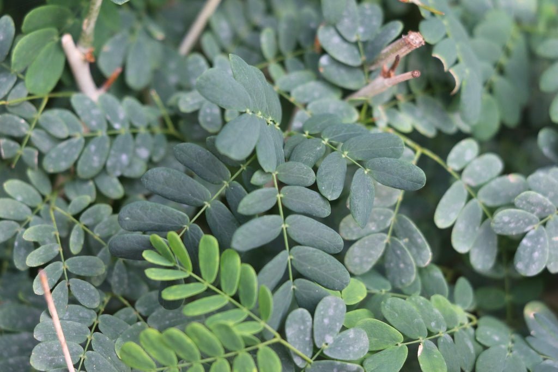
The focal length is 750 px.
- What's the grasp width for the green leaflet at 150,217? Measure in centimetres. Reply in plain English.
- I'd say 1.0 cm.
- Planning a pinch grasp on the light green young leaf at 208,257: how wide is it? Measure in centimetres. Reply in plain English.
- Maybe 0.6 cm.
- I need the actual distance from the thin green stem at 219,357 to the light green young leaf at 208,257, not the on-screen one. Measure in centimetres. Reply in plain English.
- Straight line: 3.2 cm.
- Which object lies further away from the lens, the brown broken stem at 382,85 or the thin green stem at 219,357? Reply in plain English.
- The brown broken stem, I'd say.
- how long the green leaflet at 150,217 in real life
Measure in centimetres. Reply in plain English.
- I'd guess 2.4 cm.
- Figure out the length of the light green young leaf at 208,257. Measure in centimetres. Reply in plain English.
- 1.5 cm, roughly.
